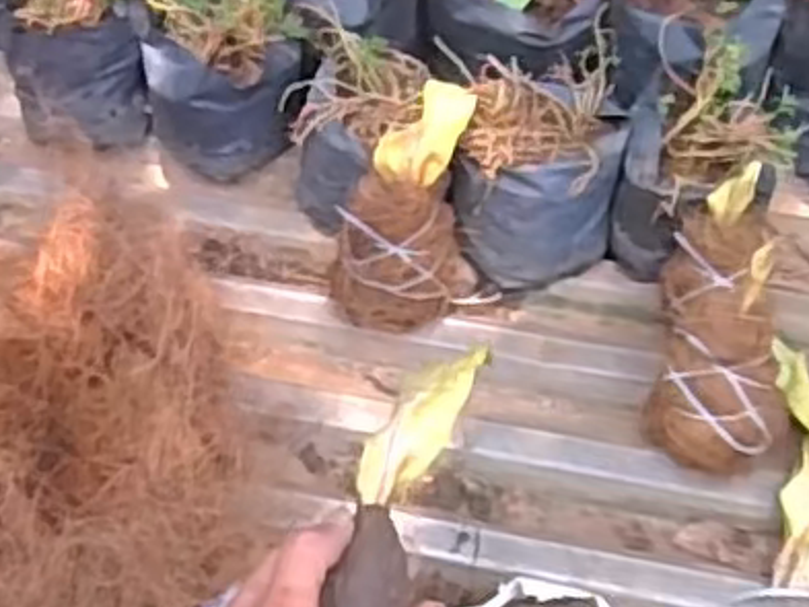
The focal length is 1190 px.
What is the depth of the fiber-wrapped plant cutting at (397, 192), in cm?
91.7
